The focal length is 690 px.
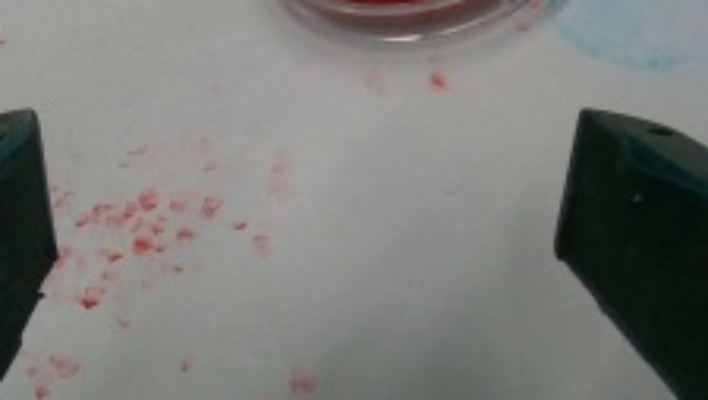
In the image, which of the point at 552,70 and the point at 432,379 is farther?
the point at 552,70

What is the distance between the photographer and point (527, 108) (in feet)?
0.494

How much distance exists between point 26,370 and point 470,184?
3.99 inches

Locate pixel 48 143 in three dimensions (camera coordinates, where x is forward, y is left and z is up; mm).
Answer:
(173, 81, 15)

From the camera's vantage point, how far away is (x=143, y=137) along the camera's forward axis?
16.7 centimetres

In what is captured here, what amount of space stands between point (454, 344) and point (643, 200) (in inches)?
1.86

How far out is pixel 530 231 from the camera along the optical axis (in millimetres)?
136

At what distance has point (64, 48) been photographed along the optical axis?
0.630ft

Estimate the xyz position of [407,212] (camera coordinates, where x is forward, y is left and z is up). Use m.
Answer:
(0.143, -0.010, -0.003)

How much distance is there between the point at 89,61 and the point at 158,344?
0.303ft

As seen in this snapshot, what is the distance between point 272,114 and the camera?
0.163m

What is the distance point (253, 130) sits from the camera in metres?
0.162

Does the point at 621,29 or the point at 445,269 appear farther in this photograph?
the point at 621,29

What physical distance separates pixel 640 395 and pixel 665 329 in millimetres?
32

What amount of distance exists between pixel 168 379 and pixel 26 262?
0.049m

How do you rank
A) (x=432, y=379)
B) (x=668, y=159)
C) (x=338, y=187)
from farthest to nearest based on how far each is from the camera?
1. (x=338, y=187)
2. (x=432, y=379)
3. (x=668, y=159)

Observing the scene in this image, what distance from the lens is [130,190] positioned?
15.9cm

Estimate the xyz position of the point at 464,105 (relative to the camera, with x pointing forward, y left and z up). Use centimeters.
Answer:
(15.4, -2.4, 2.1)

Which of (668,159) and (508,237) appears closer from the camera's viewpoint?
(668,159)

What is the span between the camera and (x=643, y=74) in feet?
0.491

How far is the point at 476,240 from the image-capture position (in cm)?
13.7

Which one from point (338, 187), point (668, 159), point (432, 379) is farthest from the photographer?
point (338, 187)

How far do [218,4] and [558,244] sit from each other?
0.118 meters
